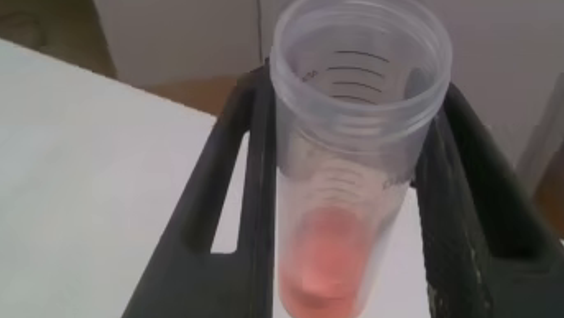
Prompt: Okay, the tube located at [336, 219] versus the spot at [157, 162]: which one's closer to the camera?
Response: The tube located at [336, 219].

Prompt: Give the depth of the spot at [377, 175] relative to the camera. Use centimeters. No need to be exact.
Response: 11 cm.

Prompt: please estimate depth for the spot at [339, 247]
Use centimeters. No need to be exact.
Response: 13 cm.

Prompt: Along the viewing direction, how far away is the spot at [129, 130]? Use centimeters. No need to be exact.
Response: 43 cm.

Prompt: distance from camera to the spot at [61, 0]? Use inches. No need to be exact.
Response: 71 in.

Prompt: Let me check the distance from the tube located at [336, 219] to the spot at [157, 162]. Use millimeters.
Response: 309 mm.

